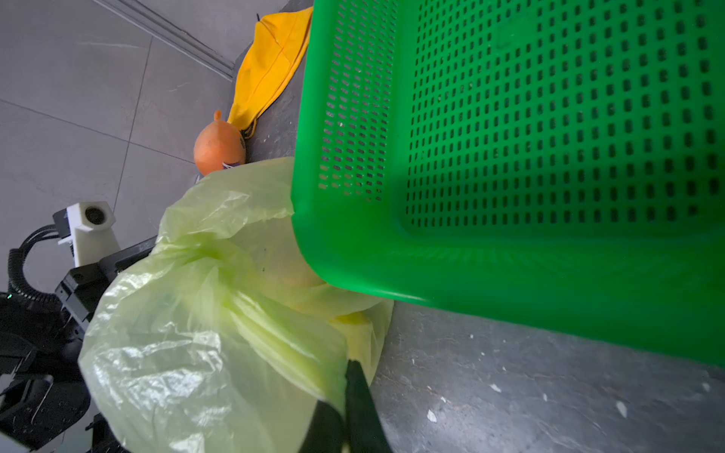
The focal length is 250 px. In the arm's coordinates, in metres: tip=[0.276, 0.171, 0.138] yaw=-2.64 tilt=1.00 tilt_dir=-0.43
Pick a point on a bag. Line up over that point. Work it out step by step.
Bag: at (177, 393)
Where the gripper would land: (352, 371)
Gap right in the picture ≈ -0.077 m
Gap up in the picture ≈ -0.016 m
Picture right, in the arm's axes = (cos(yaw), sin(yaw)) = (cos(-2.64), sin(-2.64)) = (-0.877, -0.481)
Picture up, in the arm's axes = (-sin(yaw), cos(yaw)) = (0.481, -0.877)
Move = gap right × picture right + gap up × picture up = -0.077 × (-0.877, -0.481) + (-0.016) × (0.481, -0.877) = (0.060, 0.051) m
Target = tip + move = (0.276, 0.171) + (0.060, 0.051) = (0.336, 0.222) m
Length of the move = √(0.060² + 0.051²) = 0.079 m
Lined up to begin with (within 0.02 m)? 0.079 ≥ 0.02, so no
